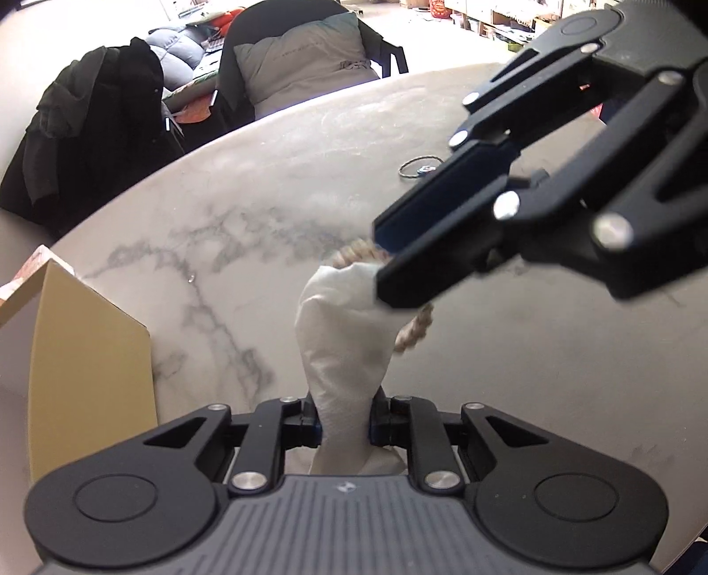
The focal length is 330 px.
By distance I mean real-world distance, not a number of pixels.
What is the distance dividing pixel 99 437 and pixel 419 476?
18.0 centimetres

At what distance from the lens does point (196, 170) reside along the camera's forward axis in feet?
1.135

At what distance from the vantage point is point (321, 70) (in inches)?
30.79

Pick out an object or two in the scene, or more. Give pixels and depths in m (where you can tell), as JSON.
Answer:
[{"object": "marble bench", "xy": [509, 376], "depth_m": 0.181}, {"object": "white bag", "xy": [342, 336], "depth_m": 0.113}, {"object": "braided rope handle", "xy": [413, 329]}, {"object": "small ring", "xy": [418, 167]}]

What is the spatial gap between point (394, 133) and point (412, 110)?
2.07 inches

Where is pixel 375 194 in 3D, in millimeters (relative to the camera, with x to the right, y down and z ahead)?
(25, -95, 267)

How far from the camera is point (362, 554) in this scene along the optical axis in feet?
0.130

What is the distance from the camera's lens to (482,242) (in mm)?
77

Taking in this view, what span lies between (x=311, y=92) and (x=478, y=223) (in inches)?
36.97

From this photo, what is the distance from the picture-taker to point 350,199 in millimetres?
269

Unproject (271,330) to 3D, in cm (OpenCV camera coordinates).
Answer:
(-5.2, 1.7, 22.8)

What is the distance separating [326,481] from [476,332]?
0.167 meters

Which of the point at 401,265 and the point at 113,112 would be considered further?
the point at 113,112

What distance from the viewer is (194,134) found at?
0.820m

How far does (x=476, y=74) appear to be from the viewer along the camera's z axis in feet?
1.123

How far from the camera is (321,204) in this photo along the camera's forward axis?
0.896ft

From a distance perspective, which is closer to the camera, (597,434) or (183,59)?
(597,434)

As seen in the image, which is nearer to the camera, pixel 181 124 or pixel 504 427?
pixel 504 427
